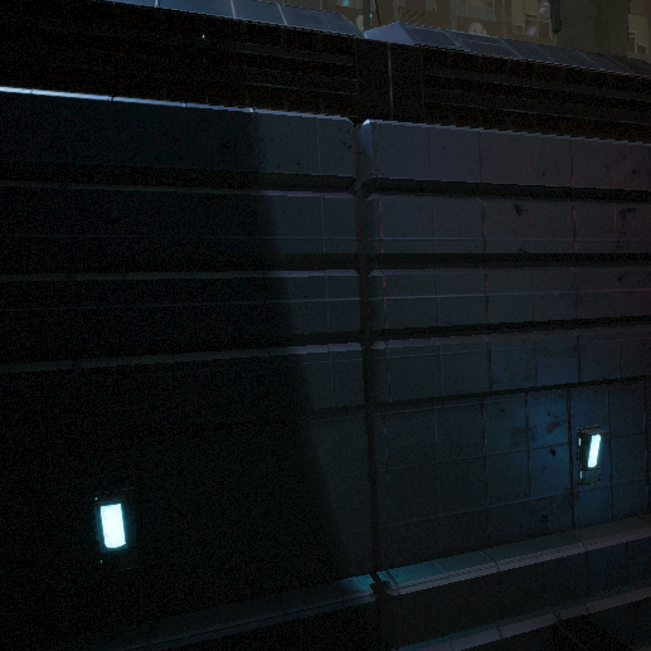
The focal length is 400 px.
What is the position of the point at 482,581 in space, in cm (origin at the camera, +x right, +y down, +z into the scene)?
(215, 349, 532)

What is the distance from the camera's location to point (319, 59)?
562 cm

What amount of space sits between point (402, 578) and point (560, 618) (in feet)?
8.54

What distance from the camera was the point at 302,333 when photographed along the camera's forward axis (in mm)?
4834

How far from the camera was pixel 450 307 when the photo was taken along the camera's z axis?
17.6ft

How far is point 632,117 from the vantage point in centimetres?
697

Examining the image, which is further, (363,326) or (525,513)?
(525,513)

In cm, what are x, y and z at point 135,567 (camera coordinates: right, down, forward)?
(-216, 275, 443)

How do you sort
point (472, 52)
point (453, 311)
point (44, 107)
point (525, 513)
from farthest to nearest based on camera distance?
point (472, 52)
point (525, 513)
point (453, 311)
point (44, 107)

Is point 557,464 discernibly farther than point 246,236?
Yes

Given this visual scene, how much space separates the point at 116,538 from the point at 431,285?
4770 mm

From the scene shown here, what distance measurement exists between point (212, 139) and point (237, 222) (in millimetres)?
954

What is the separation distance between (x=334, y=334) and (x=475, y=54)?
4.79 meters

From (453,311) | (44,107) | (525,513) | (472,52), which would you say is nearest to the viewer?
(44,107)

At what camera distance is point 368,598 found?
16.2 ft

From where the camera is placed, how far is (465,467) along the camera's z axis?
18.2ft

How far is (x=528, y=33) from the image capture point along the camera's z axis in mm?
19757

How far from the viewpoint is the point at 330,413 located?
510cm

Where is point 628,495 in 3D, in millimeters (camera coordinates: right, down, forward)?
(4833, 2708, 6279)

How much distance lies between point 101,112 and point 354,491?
524 centimetres

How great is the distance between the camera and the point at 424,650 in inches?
203

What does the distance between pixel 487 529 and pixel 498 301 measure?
10.6 ft

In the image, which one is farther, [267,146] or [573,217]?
[573,217]
